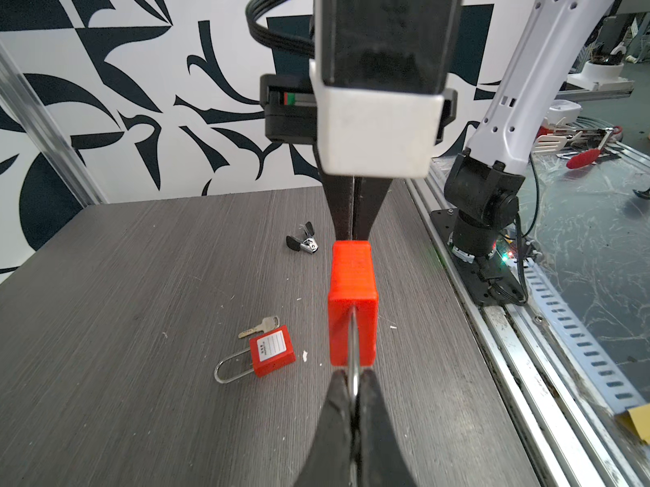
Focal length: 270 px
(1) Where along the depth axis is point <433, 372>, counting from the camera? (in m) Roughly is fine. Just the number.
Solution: 0.30
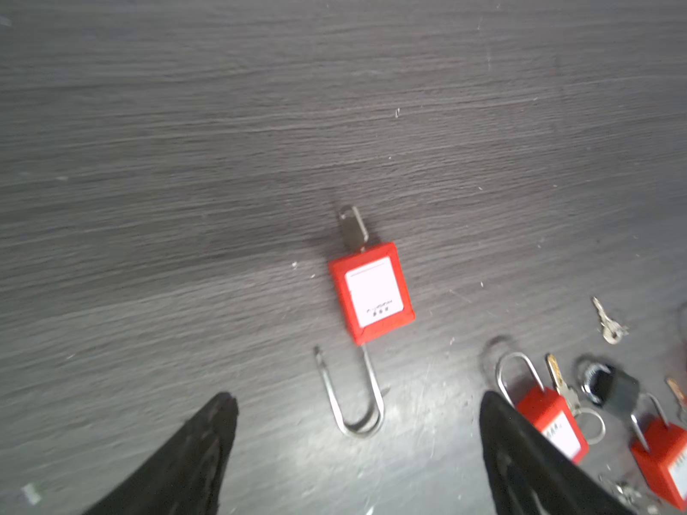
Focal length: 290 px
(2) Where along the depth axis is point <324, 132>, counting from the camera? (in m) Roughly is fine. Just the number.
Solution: 0.17
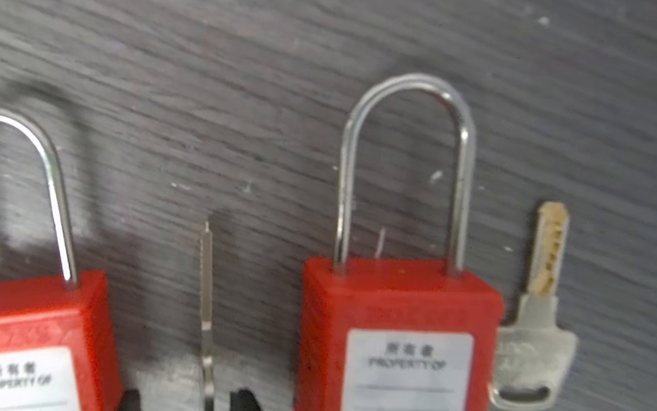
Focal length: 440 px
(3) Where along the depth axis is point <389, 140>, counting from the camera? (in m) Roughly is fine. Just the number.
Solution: 0.12
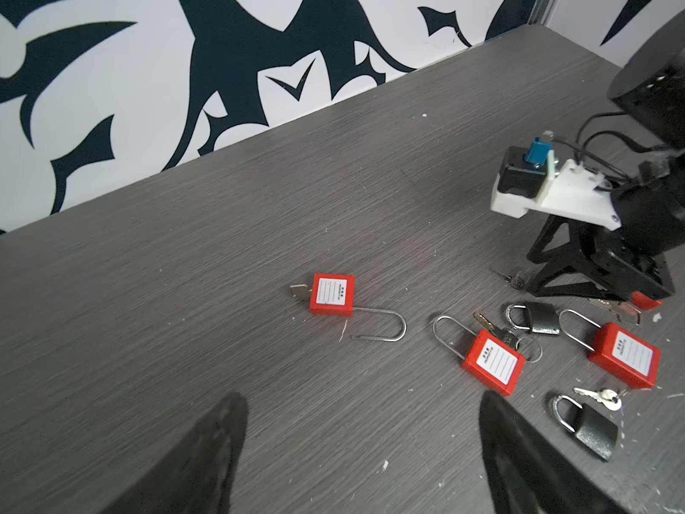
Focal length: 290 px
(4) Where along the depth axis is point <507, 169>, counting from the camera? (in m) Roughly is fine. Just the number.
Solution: 0.22
